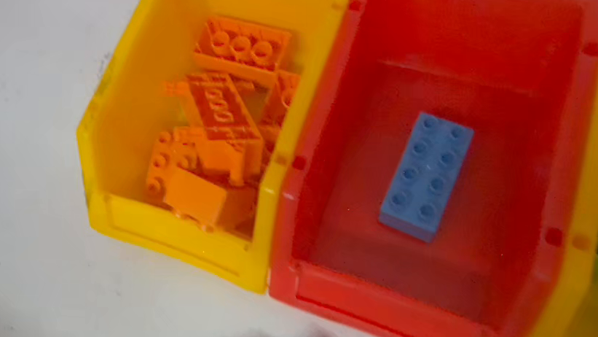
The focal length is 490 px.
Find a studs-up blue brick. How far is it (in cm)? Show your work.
Pixel: (439, 142)
Edge pixels: (404, 232), (447, 120)
Apparent span = √((447 − 404)² + (232 − 120)²) = 120 px
Real span ≈ 7.1 cm
Depth = focal length × real span ÷ apparent span = 490 × 7.1 ÷ 120 = 29.0 cm
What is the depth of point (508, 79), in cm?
29.8
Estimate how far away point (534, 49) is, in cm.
27.4
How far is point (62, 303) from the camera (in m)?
0.33
